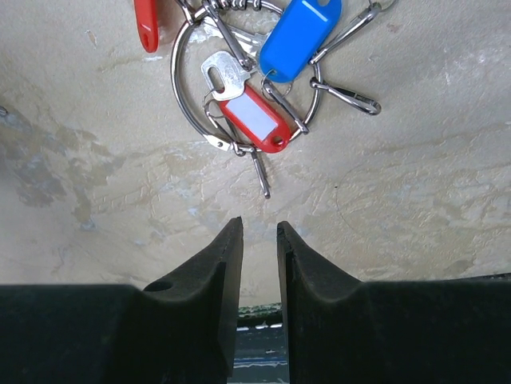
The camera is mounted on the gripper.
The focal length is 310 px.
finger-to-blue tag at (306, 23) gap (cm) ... 9.7
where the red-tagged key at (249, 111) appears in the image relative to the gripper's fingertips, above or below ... above
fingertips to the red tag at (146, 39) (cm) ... 11.5
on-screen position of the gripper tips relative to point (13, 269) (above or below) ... above
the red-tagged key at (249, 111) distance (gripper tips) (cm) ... 7.0
